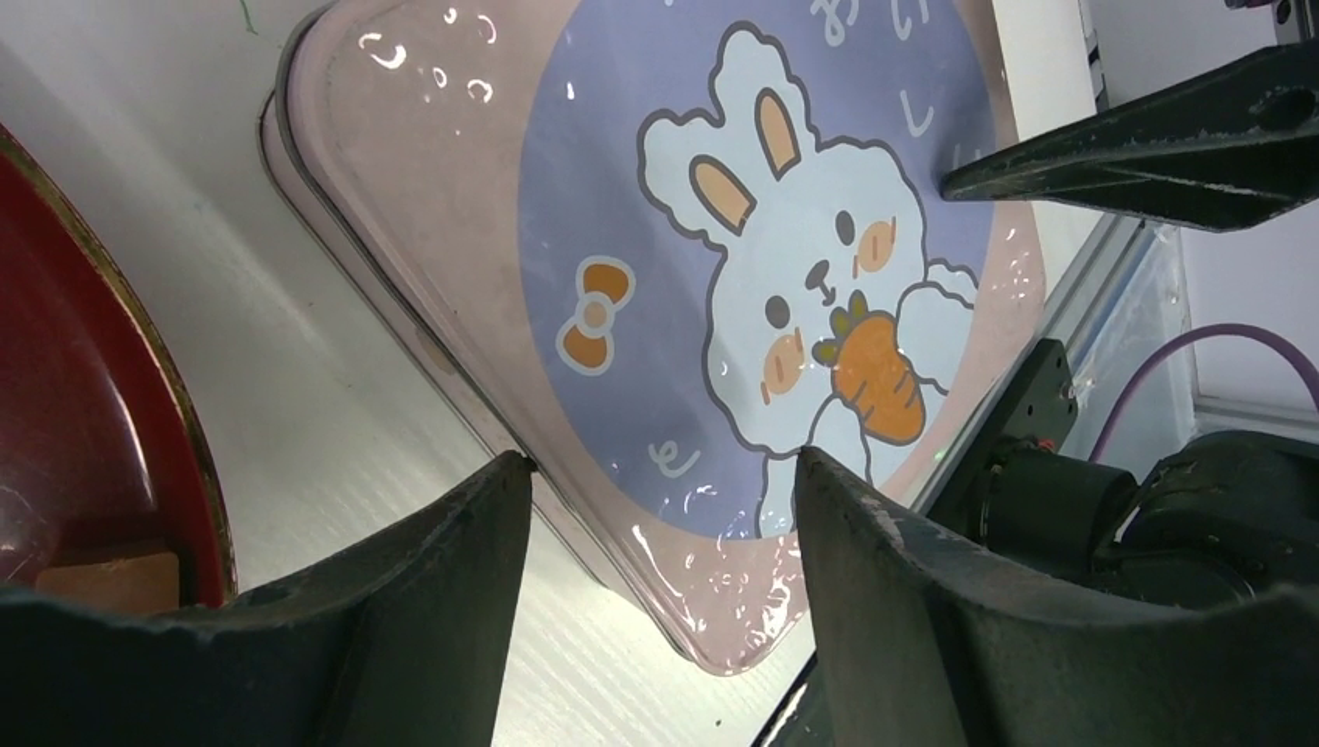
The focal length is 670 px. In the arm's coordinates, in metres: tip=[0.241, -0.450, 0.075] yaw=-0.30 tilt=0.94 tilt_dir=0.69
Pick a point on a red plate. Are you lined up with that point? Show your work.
Red plate: at (108, 470)
Spot straight below the gripper: (643, 453)
Error right in the picture ≈ -0.098 m
Error up in the picture ≈ 0.003 m
Picture right, in the arm's axes = (cos(yaw), sin(yaw)) = (cos(-0.30), sin(-0.30)) = (0.955, -0.296)
Picture up, in the arm's axes = (-sin(yaw), cos(yaw)) = (0.296, 0.955)
Move = error right · picture right + error up · picture up = -0.098 · (0.955, -0.296) + 0.003 · (0.296, 0.955) = (-0.093, 0.032) m
New position = tip + move = (0.241, -0.450) + (-0.093, 0.032) = (0.148, -0.418) m
Distance to move = √((-0.093)² + 0.032²) = 0.098 m
Lined up (within 0.02 m)? 0.098 ≥ 0.02, so no
